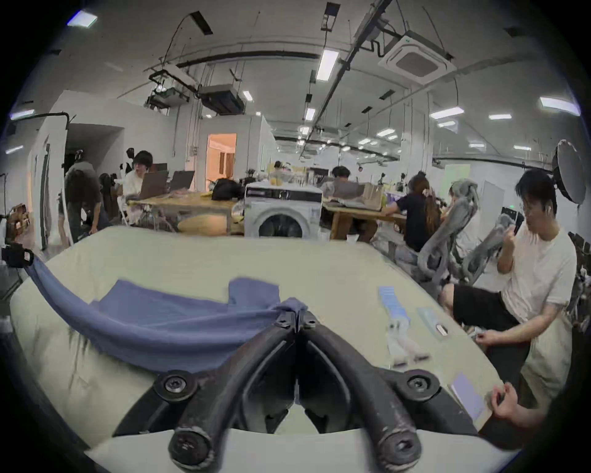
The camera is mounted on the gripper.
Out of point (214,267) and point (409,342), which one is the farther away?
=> point (214,267)
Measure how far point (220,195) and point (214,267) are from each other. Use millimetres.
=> 757
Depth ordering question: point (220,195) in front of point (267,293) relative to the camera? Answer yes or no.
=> No
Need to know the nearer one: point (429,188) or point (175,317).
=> point (175,317)
